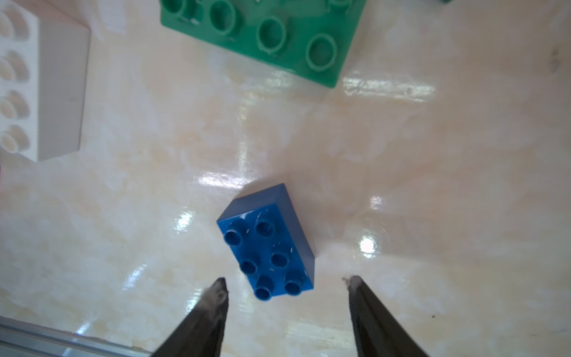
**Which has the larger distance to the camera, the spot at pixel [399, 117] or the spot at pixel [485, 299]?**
the spot at pixel [485, 299]

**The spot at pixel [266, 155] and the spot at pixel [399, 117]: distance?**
0.061m

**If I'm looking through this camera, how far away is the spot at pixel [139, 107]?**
0.101m

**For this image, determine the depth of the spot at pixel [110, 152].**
0.114m

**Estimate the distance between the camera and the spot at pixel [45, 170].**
0.125m

